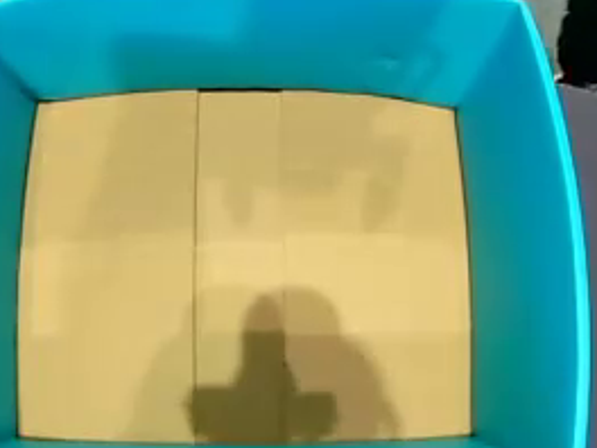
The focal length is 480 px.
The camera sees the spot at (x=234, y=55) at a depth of 341 millimetres.
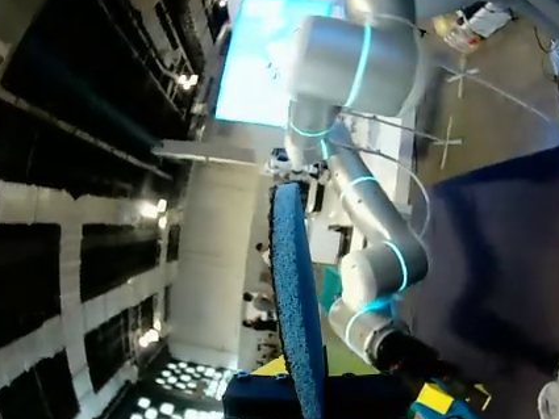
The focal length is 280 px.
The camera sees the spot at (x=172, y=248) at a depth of 7469 millimetres.
